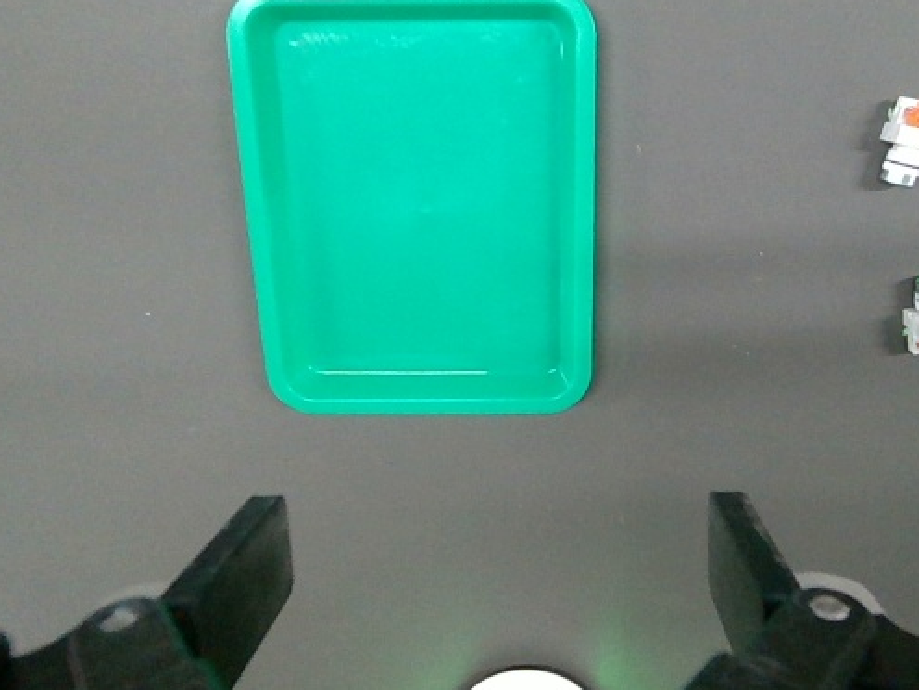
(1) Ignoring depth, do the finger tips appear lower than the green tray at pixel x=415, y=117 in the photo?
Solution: Yes.
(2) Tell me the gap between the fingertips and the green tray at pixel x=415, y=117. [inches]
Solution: Measured from the fingertips, the green tray at pixel x=415, y=117 is 17.2in away.
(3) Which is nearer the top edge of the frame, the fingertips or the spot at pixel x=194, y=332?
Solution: The spot at pixel x=194, y=332 is nearer the top of the frame than the fingertips.
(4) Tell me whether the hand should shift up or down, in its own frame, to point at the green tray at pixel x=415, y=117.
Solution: To aim directly at the green tray at pixel x=415, y=117, the end effector must shift, in its own frame, up.
